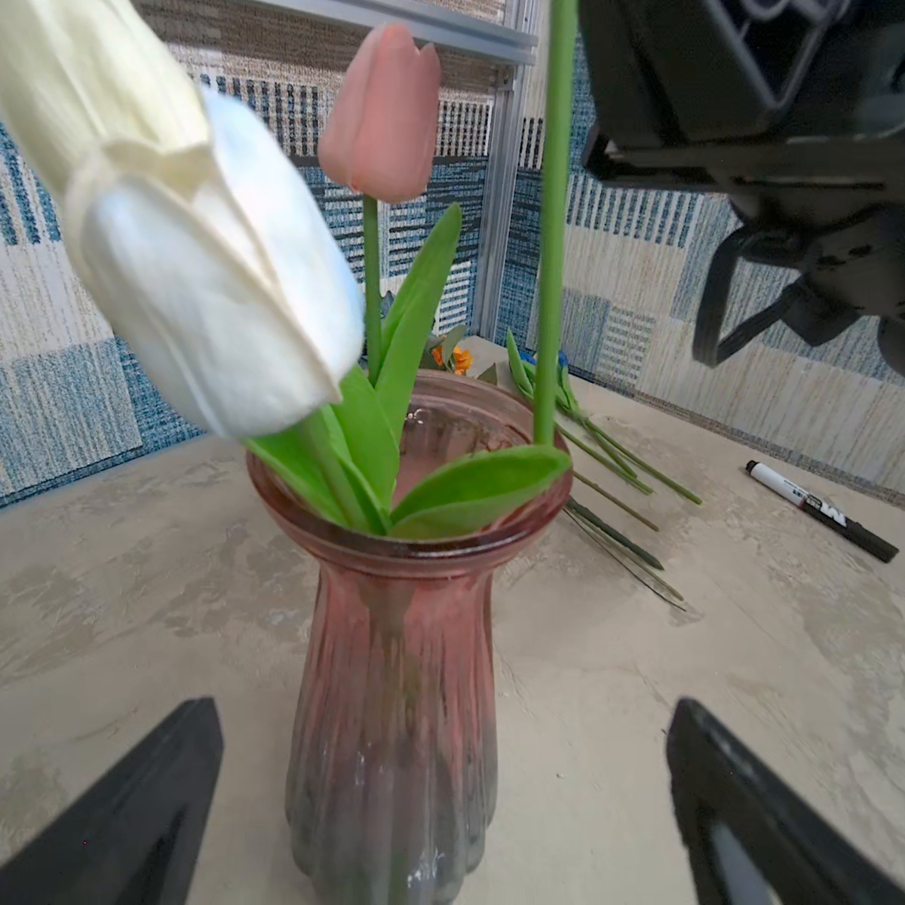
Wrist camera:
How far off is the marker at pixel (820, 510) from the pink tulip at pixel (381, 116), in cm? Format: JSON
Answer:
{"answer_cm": 55.3}
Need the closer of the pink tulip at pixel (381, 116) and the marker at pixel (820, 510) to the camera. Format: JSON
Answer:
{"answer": "pink tulip"}
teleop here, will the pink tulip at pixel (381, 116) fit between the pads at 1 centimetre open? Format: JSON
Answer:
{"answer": false}
